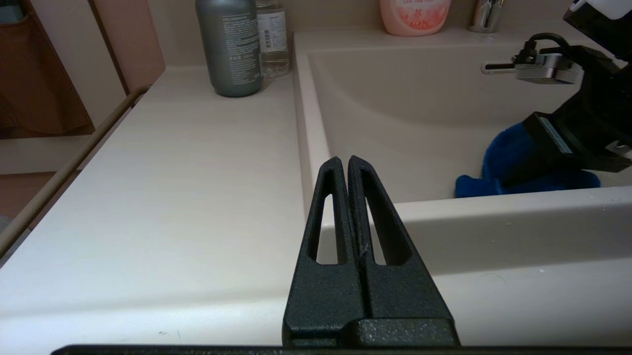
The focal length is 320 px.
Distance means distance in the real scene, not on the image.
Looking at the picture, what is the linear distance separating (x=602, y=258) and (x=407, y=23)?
15.74 inches

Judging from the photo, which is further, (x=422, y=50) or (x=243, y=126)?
(x=422, y=50)

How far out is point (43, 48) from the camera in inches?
19.82

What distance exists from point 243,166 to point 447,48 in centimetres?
34.7

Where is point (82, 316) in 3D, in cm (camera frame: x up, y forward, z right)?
(-8.7, 20.9, -15.4)

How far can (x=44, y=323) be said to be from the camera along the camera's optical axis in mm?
205

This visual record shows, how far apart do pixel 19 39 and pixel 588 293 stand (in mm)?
736

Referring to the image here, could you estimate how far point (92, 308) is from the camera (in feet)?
0.701

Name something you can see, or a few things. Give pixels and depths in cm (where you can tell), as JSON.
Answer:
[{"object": "towel", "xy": [498, 168]}, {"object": "counter", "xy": [173, 173], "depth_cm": 32.6}]

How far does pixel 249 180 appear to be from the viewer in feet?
1.038

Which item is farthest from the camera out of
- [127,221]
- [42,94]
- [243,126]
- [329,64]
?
[42,94]

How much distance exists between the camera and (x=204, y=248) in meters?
0.252

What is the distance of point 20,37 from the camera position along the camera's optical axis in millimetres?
479

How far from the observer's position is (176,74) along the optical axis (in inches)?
20.76

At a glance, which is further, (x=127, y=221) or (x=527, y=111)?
(x=527, y=111)

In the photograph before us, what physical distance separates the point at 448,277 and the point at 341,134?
0.251m

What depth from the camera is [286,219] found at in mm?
275

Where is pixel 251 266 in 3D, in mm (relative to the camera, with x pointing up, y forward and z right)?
(-62, 239, -49)
